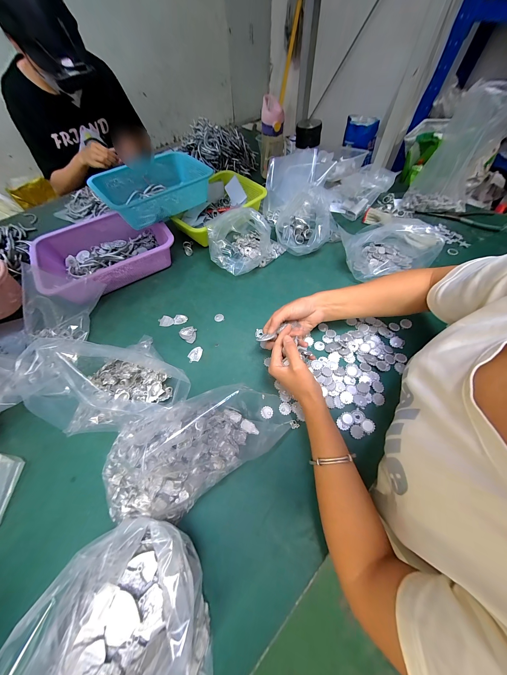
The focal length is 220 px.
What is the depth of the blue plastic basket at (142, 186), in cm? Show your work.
Edges: (106, 205), (212, 171)
True size ≈ 29.2 cm
Size in pixels = √((212 − 106)² + (205 − 171)²) = 111 px
Distance = focal length × true size / size in pixels = 220 × 29.2 / 111 = 57.9 cm
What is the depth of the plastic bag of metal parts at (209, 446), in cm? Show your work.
Edges: (113, 521), (276, 395)
True size ≈ 30.3 cm
Size in pixels = √((276 − 113)² + (521 − 395)²) = 206 px
Distance = focal length × true size / size in pixels = 220 × 30.3 / 206 = 32.4 cm
